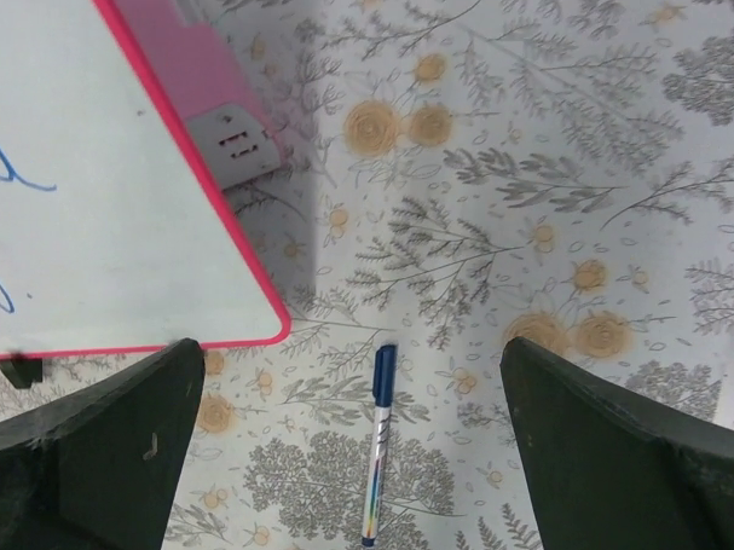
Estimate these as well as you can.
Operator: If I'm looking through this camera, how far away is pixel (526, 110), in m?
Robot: Roughly 0.344 metres.
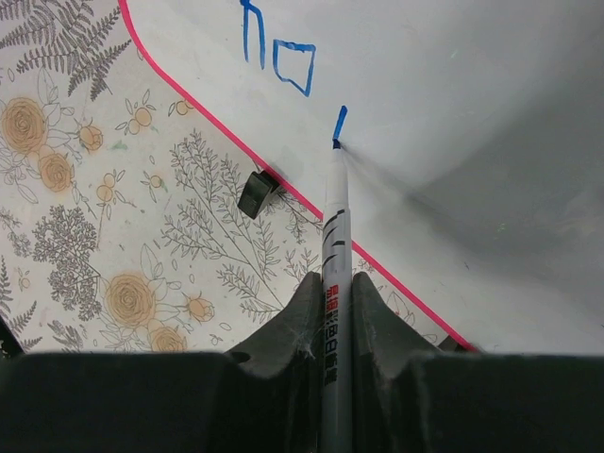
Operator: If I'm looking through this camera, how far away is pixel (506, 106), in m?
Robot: Roughly 0.104 metres.
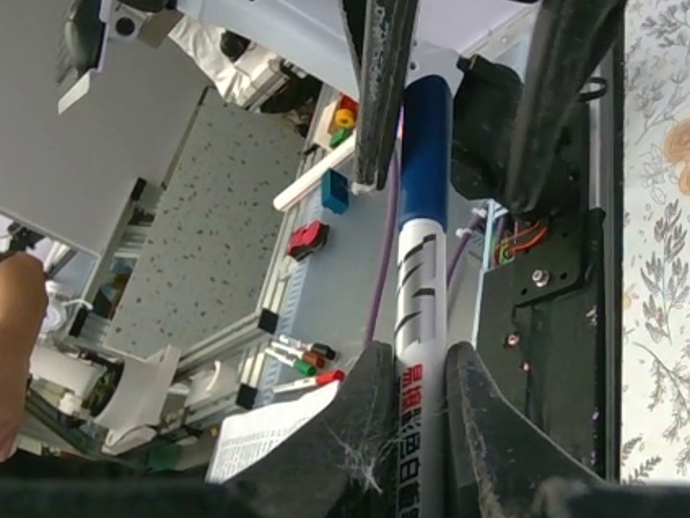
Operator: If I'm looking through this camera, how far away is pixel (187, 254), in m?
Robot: Roughly 2.397 metres.
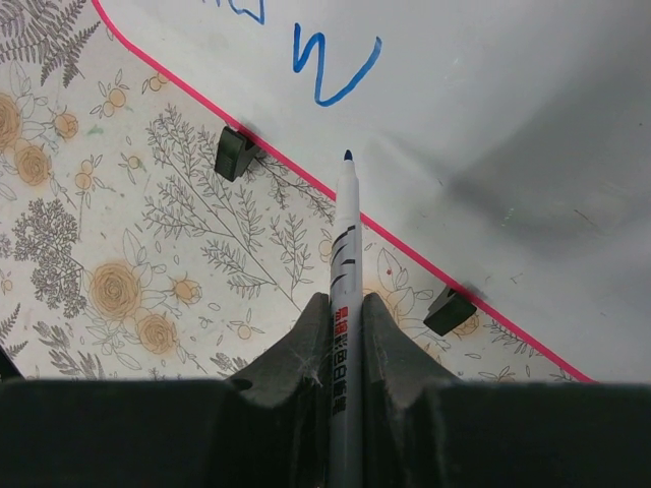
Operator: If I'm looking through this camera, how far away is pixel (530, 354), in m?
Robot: Roughly 0.235 metres.
